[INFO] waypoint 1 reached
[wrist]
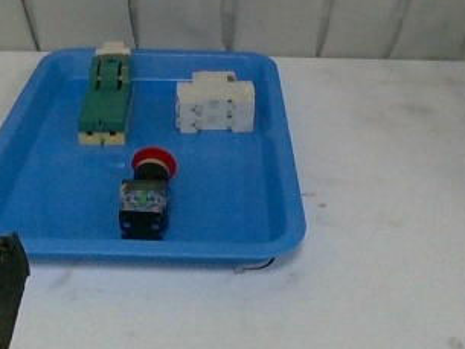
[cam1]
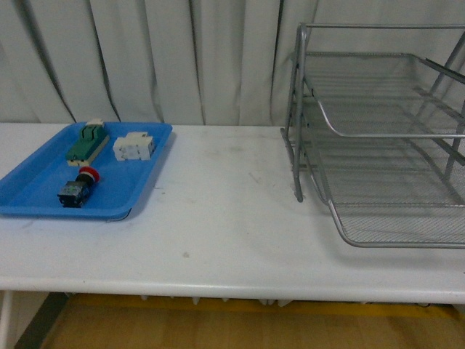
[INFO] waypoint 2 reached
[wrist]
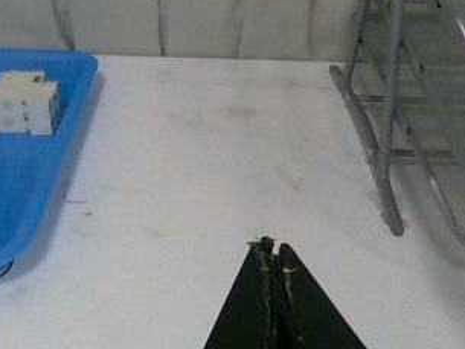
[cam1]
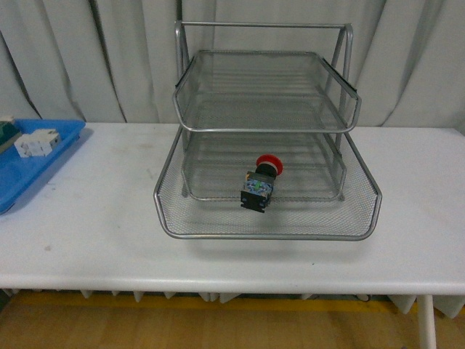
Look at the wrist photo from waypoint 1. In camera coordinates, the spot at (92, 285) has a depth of 17.6 inches.
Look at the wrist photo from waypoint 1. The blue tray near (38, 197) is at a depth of 20.6 inches.
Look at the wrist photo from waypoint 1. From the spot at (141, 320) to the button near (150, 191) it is 4.1 inches.
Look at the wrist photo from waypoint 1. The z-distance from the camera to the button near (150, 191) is 19.1 inches.
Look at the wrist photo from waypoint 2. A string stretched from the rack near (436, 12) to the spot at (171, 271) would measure 10.6 inches.
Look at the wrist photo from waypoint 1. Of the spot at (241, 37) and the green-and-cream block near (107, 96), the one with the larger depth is the spot at (241, 37).
